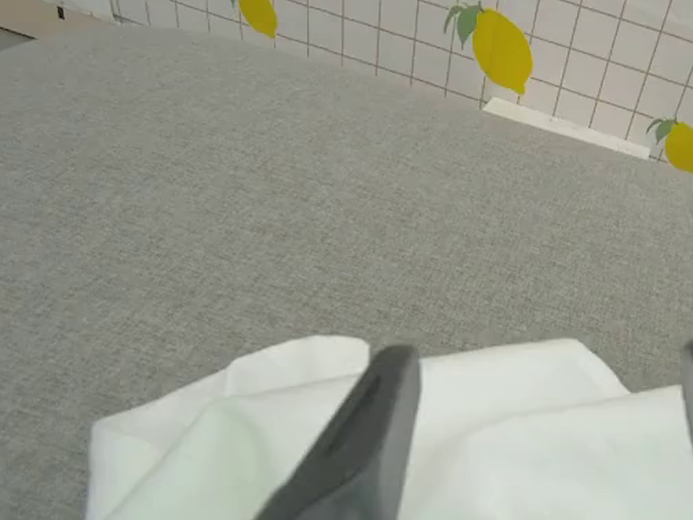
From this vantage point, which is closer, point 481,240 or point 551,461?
point 551,461

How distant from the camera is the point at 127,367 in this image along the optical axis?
21.4 cm

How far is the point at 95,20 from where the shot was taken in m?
1.125

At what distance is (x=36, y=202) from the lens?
0.283 m

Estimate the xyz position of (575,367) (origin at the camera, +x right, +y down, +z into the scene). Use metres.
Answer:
(0.065, 0.030, 0.186)

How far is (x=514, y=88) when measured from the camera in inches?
34.05

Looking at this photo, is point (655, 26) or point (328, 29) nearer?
point (655, 26)

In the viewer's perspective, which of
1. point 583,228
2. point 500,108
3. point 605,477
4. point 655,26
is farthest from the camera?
point 500,108

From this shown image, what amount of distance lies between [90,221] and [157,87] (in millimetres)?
119

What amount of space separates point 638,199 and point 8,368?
9.91 inches

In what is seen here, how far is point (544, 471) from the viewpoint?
0.153 metres

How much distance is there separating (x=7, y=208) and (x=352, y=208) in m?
0.120

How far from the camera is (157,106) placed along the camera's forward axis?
351 mm

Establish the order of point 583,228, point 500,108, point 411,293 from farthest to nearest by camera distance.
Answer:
point 500,108, point 583,228, point 411,293

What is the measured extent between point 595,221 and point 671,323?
0.068m

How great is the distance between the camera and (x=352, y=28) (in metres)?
0.933

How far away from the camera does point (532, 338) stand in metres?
0.217

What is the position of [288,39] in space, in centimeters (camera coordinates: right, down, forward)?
(-7.0, -29.5, 98.0)

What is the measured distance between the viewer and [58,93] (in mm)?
361

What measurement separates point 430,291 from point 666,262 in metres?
0.102

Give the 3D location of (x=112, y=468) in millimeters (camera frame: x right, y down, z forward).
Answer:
(-54, 50, 175)

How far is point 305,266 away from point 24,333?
0.085 metres

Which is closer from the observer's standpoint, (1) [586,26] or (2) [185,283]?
(2) [185,283]
